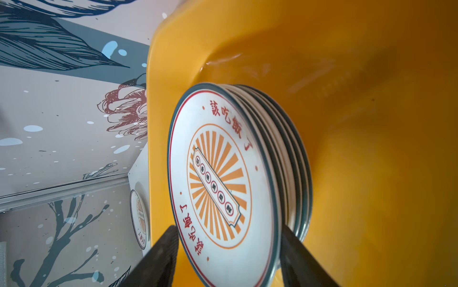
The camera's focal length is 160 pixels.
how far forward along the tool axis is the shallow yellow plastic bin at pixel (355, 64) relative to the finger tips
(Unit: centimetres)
5.5
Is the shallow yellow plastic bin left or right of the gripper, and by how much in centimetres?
8.7 to the right
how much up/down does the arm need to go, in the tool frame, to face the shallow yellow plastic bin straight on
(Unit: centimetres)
8.2 up
